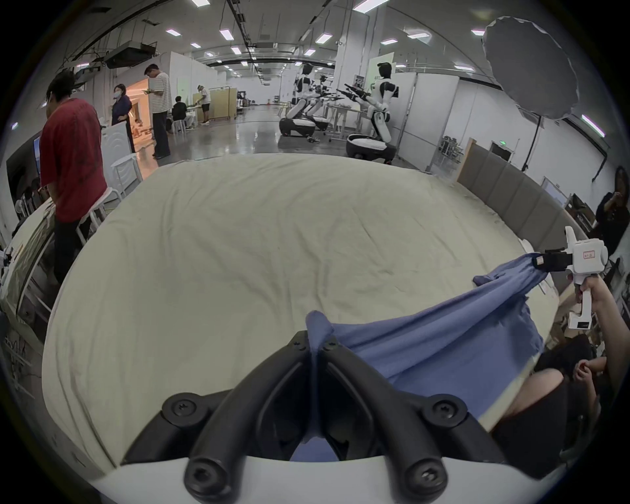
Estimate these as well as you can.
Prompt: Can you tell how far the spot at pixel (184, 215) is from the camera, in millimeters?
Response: Approximately 402 millimeters

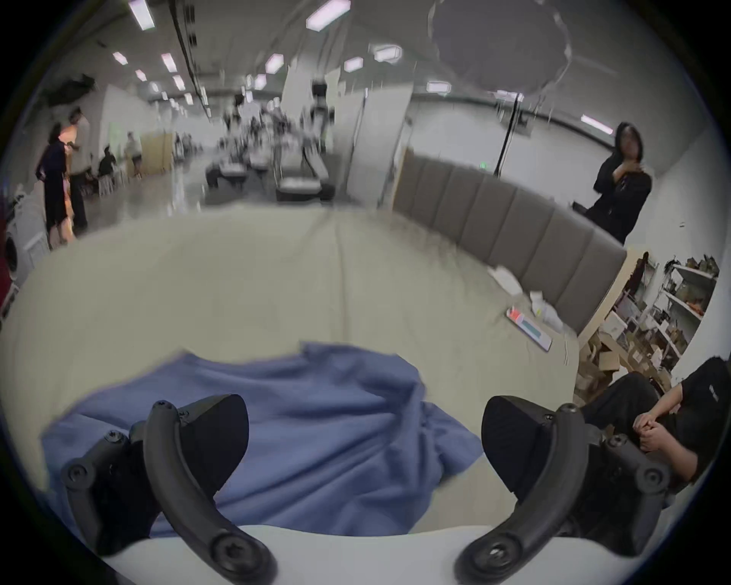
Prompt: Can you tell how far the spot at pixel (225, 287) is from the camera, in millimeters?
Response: Approximately 341 millimeters

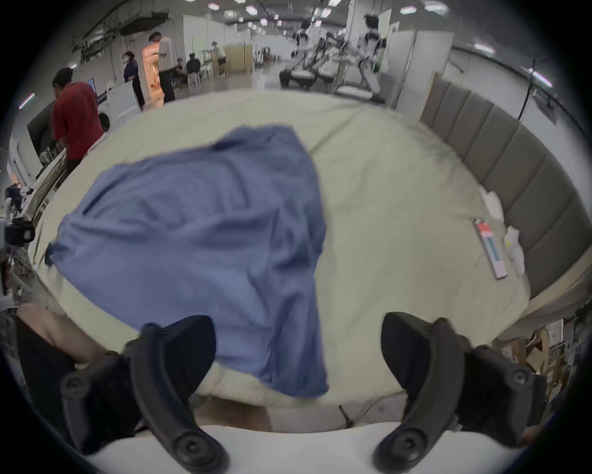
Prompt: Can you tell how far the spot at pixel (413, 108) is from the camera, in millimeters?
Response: Approximately 1853 millimeters

